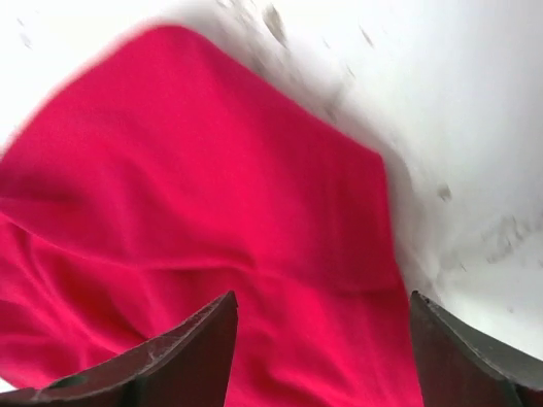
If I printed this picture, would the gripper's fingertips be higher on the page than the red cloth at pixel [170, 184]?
no

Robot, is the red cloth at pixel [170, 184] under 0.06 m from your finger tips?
no

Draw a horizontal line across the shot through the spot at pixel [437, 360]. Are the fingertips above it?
yes

